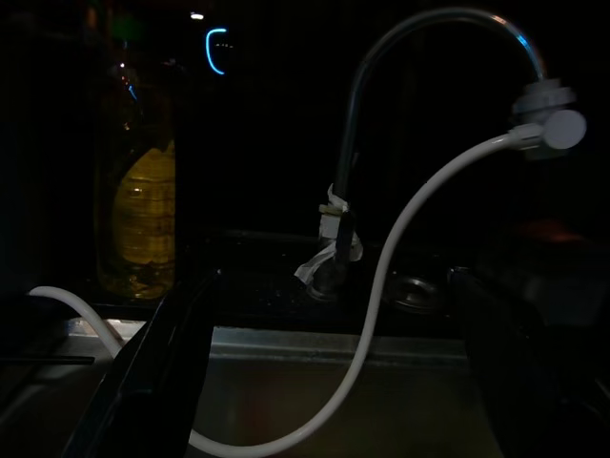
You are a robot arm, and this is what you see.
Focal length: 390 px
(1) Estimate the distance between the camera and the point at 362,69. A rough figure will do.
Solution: 34 cm
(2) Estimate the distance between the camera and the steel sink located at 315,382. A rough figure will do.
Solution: 37 cm
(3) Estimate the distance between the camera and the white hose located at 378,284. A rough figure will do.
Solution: 36 cm
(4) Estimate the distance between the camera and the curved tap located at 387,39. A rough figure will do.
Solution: 32 cm
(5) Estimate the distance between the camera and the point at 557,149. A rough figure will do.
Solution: 27 cm
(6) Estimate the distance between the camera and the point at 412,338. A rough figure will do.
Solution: 39 cm
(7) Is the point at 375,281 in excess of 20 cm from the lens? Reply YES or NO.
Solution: YES
